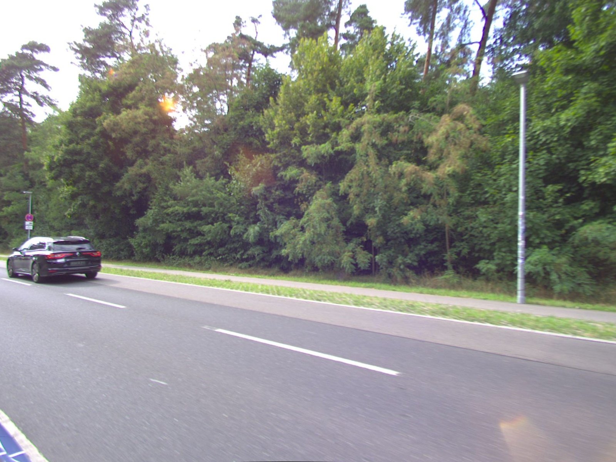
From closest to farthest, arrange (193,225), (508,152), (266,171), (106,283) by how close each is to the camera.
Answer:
(106,283), (508,152), (266,171), (193,225)

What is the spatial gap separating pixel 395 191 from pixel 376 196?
6.98 feet

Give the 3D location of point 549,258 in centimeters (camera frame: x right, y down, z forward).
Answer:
(643, 71, 1059)

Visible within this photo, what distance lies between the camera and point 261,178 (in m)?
20.6

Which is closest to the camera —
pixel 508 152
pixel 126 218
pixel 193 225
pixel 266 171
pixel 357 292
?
pixel 357 292

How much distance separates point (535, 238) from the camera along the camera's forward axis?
11.2 metres

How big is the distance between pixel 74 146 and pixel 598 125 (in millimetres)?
26850

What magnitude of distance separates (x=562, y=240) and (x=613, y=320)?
15.8ft

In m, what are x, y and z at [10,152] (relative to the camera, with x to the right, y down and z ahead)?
(-34.28, -8.82, 42.63)

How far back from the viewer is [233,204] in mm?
18551

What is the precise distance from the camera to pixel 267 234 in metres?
17.9

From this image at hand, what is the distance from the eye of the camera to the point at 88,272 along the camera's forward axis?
425 inches

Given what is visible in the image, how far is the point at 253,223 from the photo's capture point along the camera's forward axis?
742 inches

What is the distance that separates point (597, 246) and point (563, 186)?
2.05 m

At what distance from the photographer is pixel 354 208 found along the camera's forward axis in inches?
644

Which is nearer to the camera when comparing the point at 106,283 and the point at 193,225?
the point at 106,283

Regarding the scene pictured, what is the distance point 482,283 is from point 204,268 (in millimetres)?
13421

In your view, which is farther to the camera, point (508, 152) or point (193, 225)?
point (193, 225)

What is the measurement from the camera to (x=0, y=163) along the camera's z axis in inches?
1569

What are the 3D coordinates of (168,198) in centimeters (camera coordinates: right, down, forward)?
(-820, -185, 2217)

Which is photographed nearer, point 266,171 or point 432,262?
point 432,262

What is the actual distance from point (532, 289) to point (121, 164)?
27647 millimetres

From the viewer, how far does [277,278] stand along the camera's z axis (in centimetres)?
1579
